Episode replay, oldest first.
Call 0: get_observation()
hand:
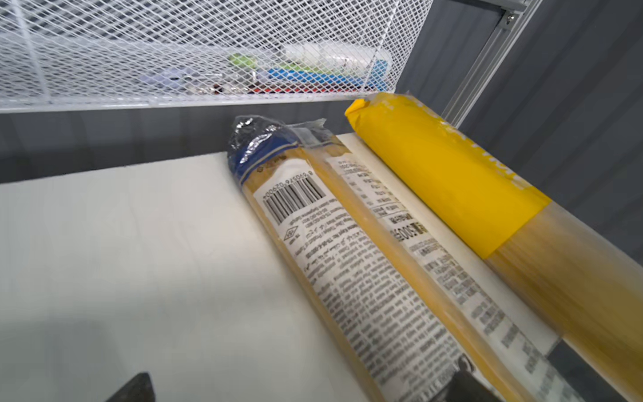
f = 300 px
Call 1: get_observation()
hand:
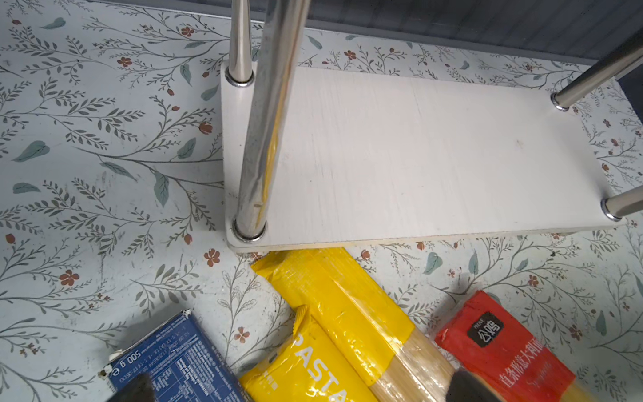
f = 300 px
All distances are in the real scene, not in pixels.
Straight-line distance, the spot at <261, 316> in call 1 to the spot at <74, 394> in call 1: 6.5 inches.
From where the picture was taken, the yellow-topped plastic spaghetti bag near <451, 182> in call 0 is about 8.4 inches away.
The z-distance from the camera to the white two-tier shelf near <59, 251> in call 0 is 4.9 inches.
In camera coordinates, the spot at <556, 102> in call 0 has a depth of 23.1 inches.
